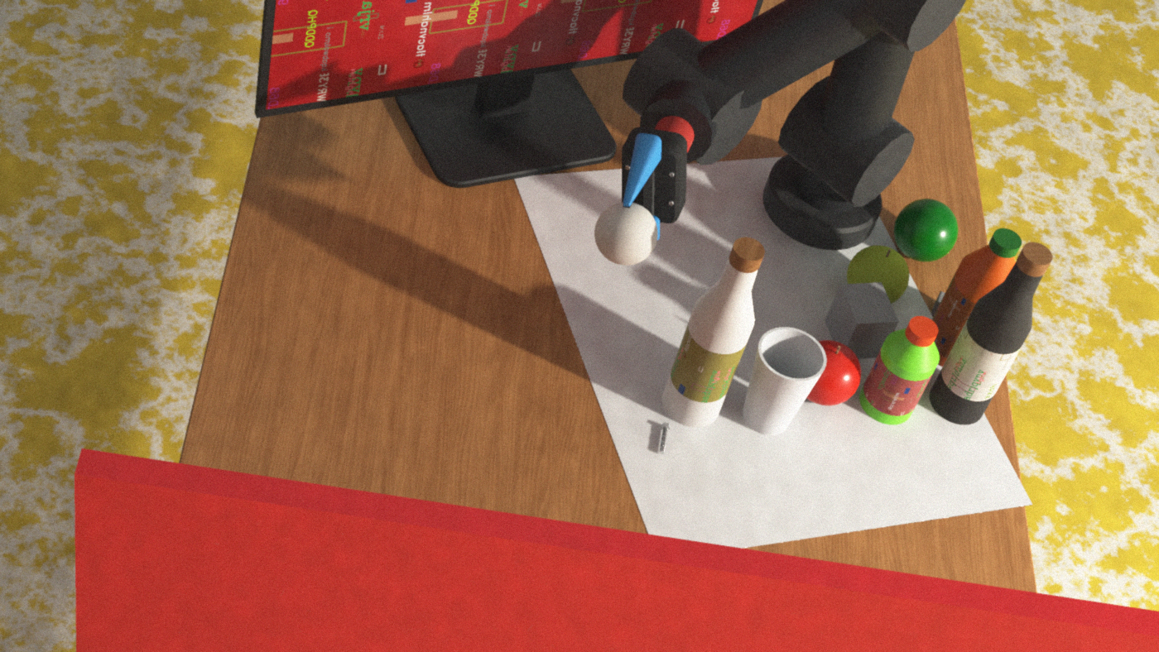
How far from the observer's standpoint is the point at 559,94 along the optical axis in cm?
216.8

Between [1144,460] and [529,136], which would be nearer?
[529,136]

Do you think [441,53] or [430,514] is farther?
[441,53]

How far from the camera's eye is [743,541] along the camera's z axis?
1.808 metres

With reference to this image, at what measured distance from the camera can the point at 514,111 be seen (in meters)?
2.130

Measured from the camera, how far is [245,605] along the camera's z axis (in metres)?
1.238

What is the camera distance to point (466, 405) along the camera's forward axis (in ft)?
6.080

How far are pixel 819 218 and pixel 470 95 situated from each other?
0.419m

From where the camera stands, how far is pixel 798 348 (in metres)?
1.878

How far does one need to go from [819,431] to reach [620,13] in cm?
51.4

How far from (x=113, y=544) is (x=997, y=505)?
1008mm

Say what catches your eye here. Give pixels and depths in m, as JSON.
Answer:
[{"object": "cup", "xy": [781, 378], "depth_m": 1.823}, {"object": "block", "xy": [861, 318], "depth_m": 1.954}]

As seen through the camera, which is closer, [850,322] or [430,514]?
[430,514]

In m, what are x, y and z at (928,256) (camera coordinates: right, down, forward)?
(0.385, -0.076, 2.079)

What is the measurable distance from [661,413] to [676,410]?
2.1cm

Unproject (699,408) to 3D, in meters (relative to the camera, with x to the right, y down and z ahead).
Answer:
(0.119, 0.082, 1.867)

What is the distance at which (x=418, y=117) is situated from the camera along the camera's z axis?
82.59 inches

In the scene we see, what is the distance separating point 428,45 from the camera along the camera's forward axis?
1.977 m
